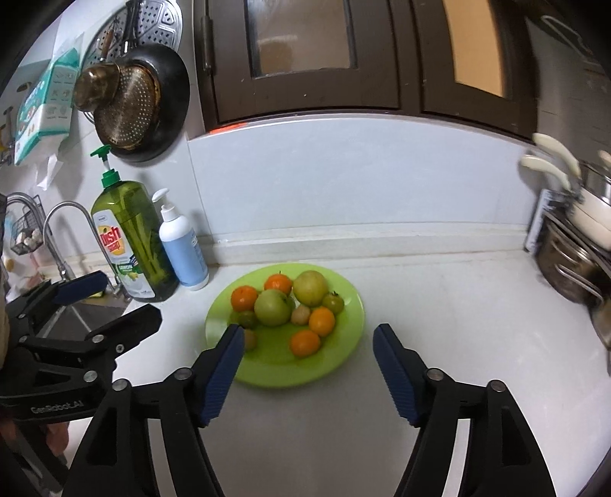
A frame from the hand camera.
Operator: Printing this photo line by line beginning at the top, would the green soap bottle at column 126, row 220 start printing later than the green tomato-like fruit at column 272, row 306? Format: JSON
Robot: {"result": "no"}
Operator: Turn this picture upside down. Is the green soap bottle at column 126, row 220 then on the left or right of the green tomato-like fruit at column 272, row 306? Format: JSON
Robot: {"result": "right"}
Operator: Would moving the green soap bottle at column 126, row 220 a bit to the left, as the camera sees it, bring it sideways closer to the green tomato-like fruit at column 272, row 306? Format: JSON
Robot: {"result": "no"}
